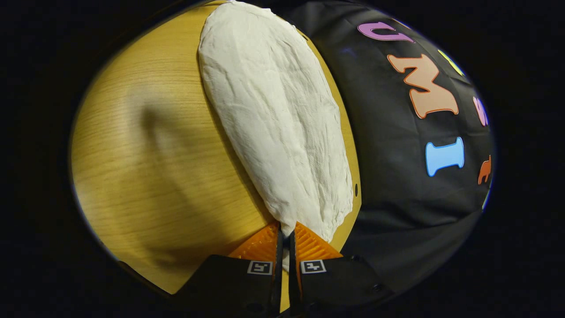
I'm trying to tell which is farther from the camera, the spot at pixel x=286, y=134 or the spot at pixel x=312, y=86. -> spot at pixel x=312, y=86
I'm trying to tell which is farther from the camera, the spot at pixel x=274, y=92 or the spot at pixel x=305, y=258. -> spot at pixel x=274, y=92
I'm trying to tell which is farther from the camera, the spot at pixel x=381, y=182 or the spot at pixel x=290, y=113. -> spot at pixel x=381, y=182
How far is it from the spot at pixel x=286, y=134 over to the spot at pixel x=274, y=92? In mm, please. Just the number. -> 58
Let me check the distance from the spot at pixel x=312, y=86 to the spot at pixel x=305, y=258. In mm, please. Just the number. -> 235
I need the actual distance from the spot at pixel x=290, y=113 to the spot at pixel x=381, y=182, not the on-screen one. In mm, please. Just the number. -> 671
